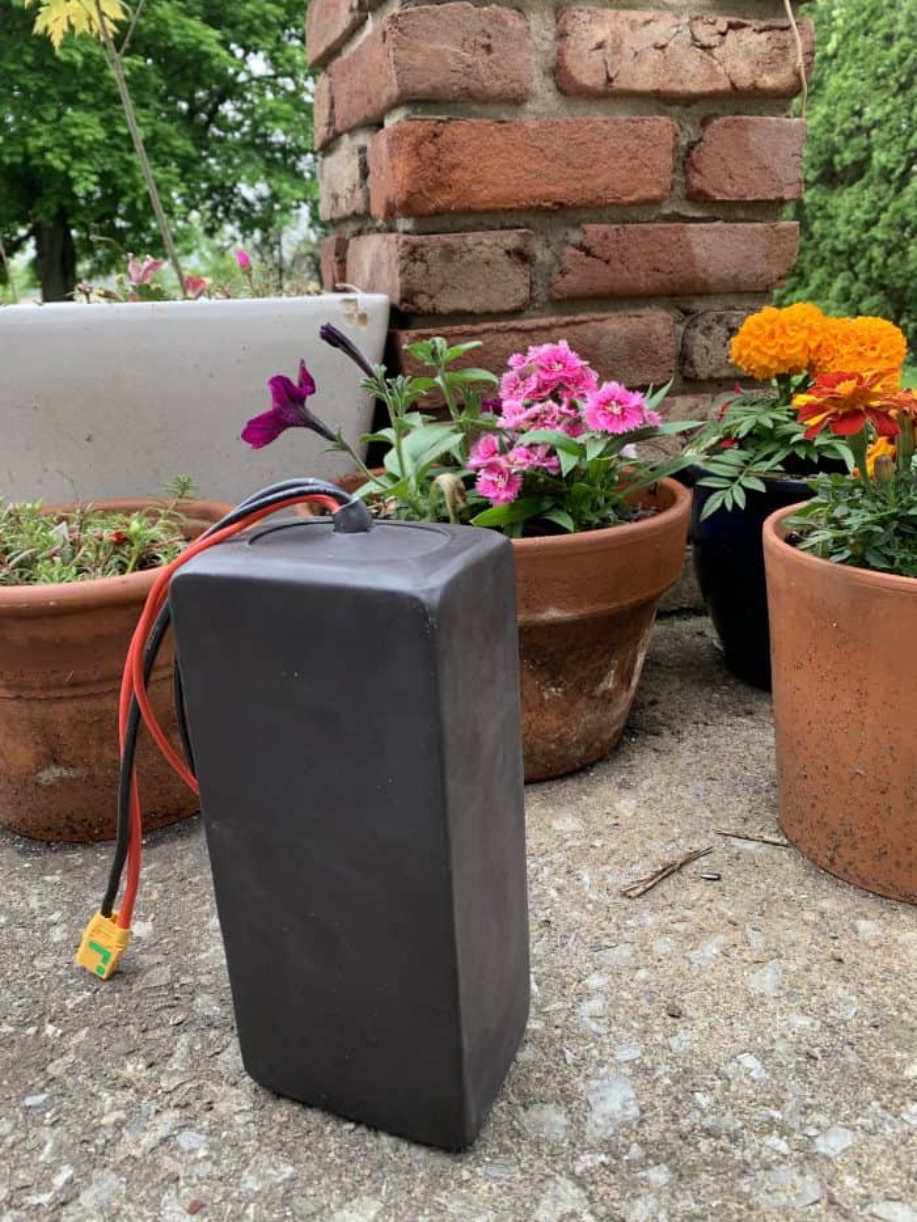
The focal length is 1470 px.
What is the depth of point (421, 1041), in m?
0.564
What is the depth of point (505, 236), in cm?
93.9
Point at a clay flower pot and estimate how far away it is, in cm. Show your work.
Position in the image: (591, 629)
Edge pixels: (536, 778), (662, 480)
Size in pixels = sqrt((662 - 536)^2 + (778 - 480)^2) = 324 px
Actual size ≈ 17.9 cm
Distance = focal length * actual size / size in pixels = 1470 * 17.9 / 324 = 81.2 cm
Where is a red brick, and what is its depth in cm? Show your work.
Position in the image: (519, 165)
Edge pixels: (370, 170), (673, 157)
Size in pixels = sqrt((673 - 370)^2 + (170 - 157)^2) = 303 px
Actual size ≈ 19.3 cm
Distance = focal length * actual size / size in pixels = 1470 * 19.3 / 303 = 93.6 cm
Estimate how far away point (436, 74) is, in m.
0.892
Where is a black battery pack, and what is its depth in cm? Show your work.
Position in the image: (363, 814)
Edge pixels: (326, 520), (400, 1133)
Size in pixels = sqrt((400 - 326)^2 + (1133 - 520)^2) = 617 px
Actual size ≈ 23.2 cm
Distance = focal length * actual size / size in pixels = 1470 * 23.2 / 617 = 55.3 cm
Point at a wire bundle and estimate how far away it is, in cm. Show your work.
Position in the image: (143, 671)
Edge pixels: (100, 973), (261, 490)
Size in pixels = sqrt((261 - 100)^2 + (973 - 490)^2) = 509 px
Actual size ≈ 21.7 cm
Distance = focal length * actual size / size in pixels = 1470 * 21.7 / 509 = 62.7 cm
